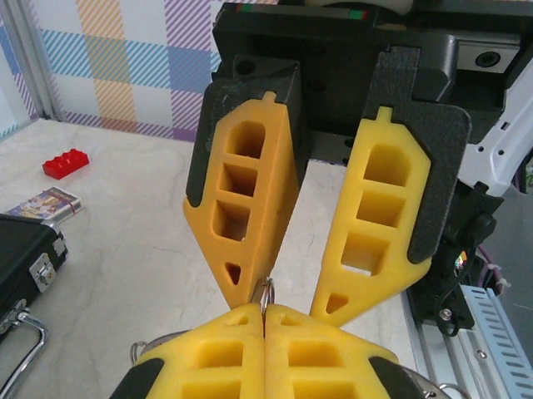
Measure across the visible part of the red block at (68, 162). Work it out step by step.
Actual span ≈ 6.8 cm
Endpoints: (46, 173), (85, 154)
Span in pixels = √((85 − 46)² + (173 − 154)²) = 43 px
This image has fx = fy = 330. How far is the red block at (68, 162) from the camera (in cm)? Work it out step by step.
Distance = focal length × actual span / span in pixels = 330 × 6.8 / 43 = 52.2 cm
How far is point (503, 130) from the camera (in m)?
0.340
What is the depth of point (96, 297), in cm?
37.3
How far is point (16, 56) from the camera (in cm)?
66.0
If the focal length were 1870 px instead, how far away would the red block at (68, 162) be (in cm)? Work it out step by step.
Distance = focal length × actual span / span in pixels = 1870 × 6.8 / 43 = 295.7 cm
